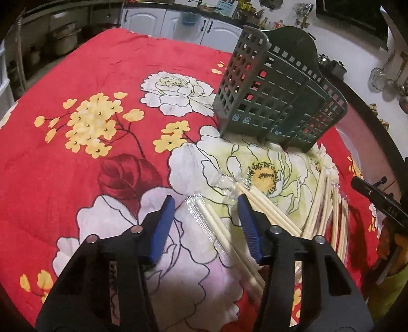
distance from camera to the red cloth located at column 88, row 64: 0.185 m.
measured depth of the point at column 224, row 168: 0.147 m.
camera-nearest of the point at column 307, row 150 and the green holder located at column 276, row 102: The green holder located at column 276, row 102.
